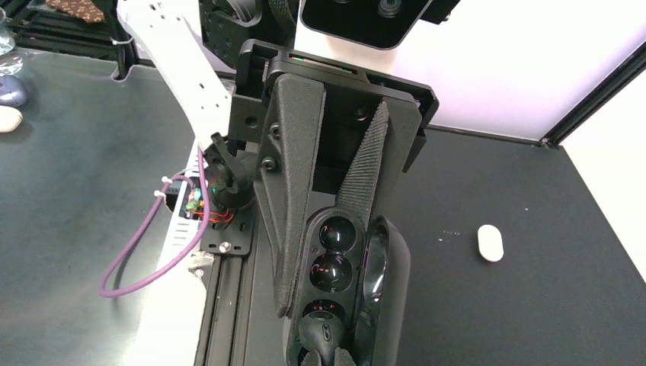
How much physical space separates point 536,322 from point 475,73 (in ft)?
1.604

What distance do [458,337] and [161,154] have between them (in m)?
0.545

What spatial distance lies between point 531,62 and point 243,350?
0.757 meters

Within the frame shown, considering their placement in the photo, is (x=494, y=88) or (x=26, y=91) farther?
(x=494, y=88)

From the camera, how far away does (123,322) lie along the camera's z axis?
0.397 meters

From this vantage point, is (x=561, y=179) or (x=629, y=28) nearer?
(x=629, y=28)

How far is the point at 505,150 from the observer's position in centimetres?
75.2

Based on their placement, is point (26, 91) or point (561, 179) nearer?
point (26, 91)

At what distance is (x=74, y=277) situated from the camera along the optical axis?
1.363 feet

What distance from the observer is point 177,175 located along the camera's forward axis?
0.525 meters

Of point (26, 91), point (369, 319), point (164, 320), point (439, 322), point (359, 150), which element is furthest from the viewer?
point (26, 91)

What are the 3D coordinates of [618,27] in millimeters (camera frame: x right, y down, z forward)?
(571, -298, 625)

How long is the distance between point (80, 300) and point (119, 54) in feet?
1.515

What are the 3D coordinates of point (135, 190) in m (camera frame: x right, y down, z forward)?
(-0.281, 0.009, 0.503)

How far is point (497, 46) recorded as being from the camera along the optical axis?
649 millimetres

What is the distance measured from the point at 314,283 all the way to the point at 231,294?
1.180ft

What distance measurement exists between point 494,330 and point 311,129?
1.668ft

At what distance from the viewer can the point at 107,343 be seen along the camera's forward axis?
1.253 ft

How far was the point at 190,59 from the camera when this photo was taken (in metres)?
0.394

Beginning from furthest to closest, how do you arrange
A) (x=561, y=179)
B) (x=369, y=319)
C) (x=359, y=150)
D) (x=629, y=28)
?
(x=561, y=179), (x=629, y=28), (x=359, y=150), (x=369, y=319)

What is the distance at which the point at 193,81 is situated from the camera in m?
0.393

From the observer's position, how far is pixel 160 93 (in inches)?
24.89

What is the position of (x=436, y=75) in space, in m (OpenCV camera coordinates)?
(0.248, -0.232, 0.698)
